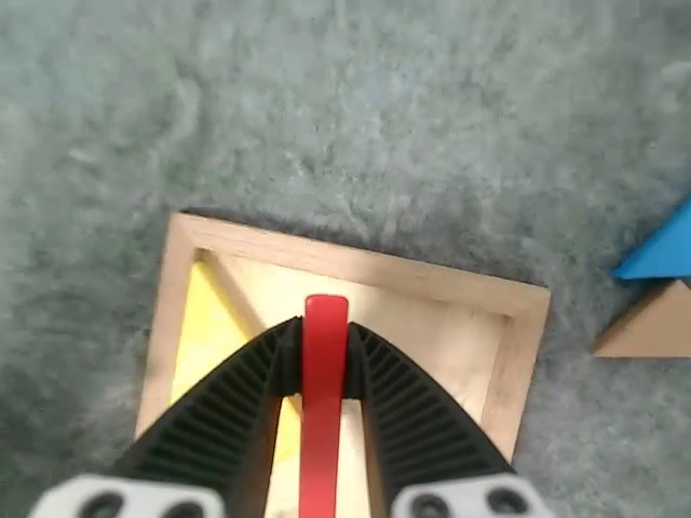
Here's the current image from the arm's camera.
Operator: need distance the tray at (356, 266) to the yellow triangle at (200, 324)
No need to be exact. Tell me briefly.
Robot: Straight line: 56 millimetres.
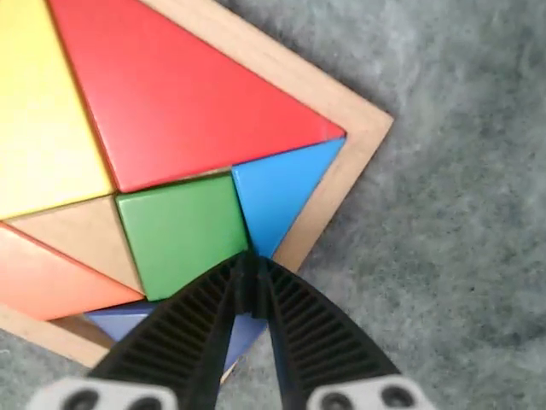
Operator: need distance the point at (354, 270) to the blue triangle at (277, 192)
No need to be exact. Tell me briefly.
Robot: Straight line: 43 millimetres.
